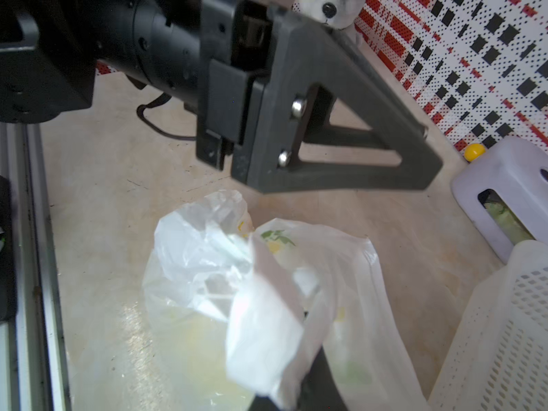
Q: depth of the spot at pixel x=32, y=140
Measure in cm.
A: 41.4 cm.
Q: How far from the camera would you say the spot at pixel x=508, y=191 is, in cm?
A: 31.7 cm.
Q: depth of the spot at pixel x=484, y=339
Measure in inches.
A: 9.1 in.
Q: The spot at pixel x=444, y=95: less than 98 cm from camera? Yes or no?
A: Yes.
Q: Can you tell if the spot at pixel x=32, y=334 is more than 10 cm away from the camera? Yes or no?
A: Yes.
